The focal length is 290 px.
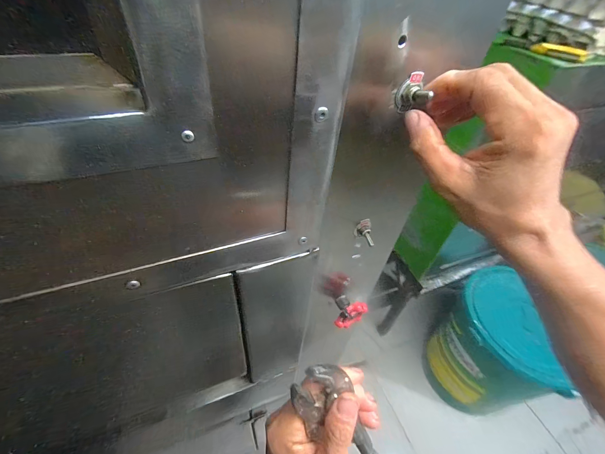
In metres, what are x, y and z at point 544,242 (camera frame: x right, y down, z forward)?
(0.169, 0.011, 0.198)

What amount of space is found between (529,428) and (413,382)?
1.381 ft

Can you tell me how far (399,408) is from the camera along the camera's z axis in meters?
1.25

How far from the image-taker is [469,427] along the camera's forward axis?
1161 millimetres

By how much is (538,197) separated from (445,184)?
0.184ft

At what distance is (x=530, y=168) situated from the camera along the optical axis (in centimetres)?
16.9

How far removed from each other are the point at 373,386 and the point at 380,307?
0.36m

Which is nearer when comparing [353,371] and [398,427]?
[353,371]

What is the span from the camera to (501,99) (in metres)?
0.17

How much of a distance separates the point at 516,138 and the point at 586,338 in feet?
0.55

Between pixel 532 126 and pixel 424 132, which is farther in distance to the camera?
pixel 424 132

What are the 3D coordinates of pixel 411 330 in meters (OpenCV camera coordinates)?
(0.527, 0.493, 1.369)

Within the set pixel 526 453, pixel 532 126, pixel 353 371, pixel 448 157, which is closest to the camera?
pixel 532 126

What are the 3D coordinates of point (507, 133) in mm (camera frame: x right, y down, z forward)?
(121, -55, 167)

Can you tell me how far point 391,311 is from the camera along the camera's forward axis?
4.588 ft

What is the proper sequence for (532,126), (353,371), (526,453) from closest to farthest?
(532,126) < (353,371) < (526,453)

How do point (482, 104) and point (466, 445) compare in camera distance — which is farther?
point (466, 445)

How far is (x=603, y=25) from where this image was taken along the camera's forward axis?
569 mm

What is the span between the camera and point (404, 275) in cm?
116.4

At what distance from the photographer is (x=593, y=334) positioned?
209mm

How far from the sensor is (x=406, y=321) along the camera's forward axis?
1.38 meters

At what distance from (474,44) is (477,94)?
0.256 ft

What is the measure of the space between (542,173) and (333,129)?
12.9 centimetres
